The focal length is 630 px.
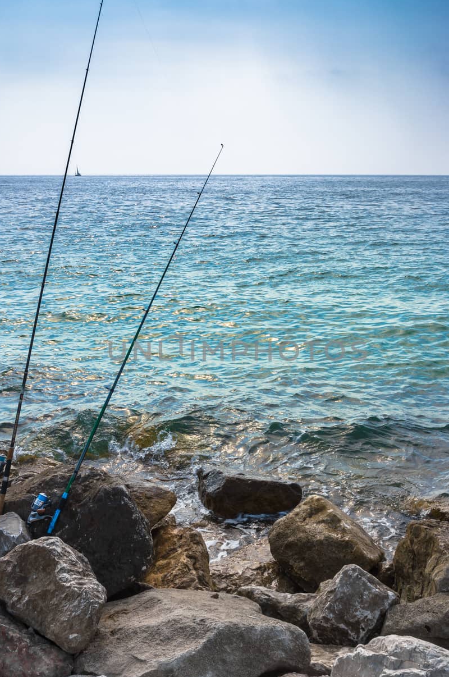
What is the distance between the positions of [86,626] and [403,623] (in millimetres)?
1777

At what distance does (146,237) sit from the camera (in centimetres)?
2738

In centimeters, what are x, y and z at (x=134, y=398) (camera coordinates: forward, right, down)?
(882, -124, 83)

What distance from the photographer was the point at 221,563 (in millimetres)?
5119

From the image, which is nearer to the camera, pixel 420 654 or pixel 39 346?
pixel 420 654

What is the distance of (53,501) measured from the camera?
388 centimetres

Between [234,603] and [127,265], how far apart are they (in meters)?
17.3

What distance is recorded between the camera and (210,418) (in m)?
8.16

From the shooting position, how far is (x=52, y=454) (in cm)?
727

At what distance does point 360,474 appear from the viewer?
691 cm

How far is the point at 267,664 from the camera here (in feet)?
9.59

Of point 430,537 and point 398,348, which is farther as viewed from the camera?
point 398,348

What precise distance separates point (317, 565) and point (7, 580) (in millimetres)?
2419

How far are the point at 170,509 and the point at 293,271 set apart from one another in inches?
542

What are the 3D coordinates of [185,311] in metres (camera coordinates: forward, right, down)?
(13.90, -0.85, -0.60)

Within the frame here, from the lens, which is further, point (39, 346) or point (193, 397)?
point (39, 346)

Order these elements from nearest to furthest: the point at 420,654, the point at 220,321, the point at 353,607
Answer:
1. the point at 420,654
2. the point at 353,607
3. the point at 220,321

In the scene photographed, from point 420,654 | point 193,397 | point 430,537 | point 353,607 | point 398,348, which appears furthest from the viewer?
point 398,348

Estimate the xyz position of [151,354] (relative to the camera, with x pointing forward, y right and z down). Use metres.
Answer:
(10.89, -1.25, 0.27)

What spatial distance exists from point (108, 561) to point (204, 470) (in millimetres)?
2943

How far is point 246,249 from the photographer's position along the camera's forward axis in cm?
2332

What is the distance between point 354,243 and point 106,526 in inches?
868

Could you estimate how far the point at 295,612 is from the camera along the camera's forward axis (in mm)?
3864
